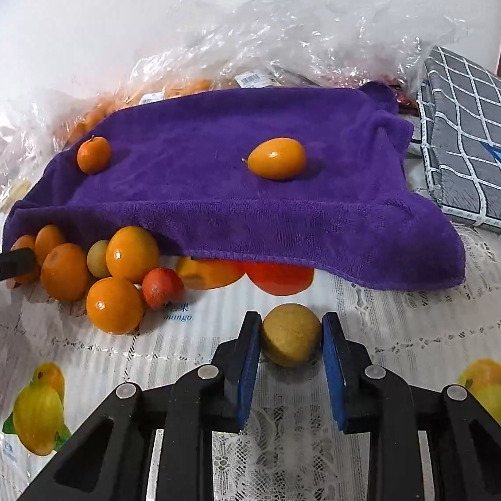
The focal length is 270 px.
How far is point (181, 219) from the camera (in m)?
0.14
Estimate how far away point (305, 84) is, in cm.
29.0
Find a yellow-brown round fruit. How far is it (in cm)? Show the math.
Position in the image: (292, 334)
Edge pixels: (291, 303), (291, 367)
Apparent span = 367 - 303 = 64 px
Physical span: about 2.7 cm
Depth = focal length * physical span / apparent span = 270 * 2.7 / 64 = 11.4 cm
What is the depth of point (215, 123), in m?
0.28
